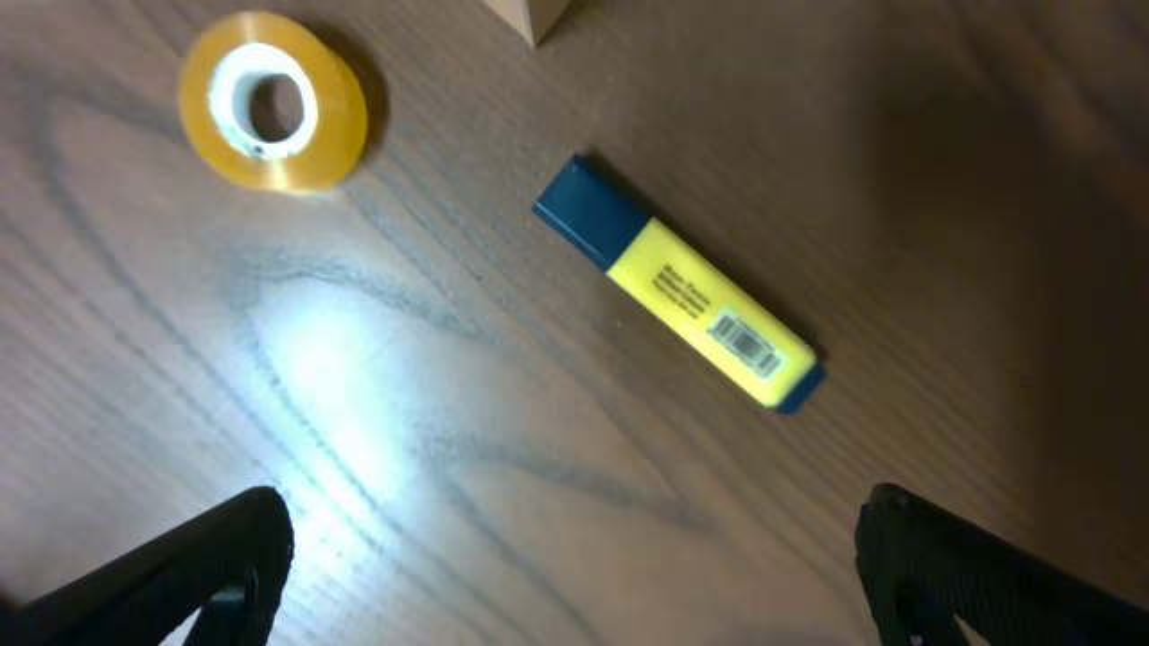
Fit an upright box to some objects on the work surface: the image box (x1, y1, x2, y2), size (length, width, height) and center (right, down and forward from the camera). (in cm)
1. yellow tape roll: [180, 13, 368, 192], [5.7, 5.4, 1.7], [-9.9, -7.2, 19.4] cm

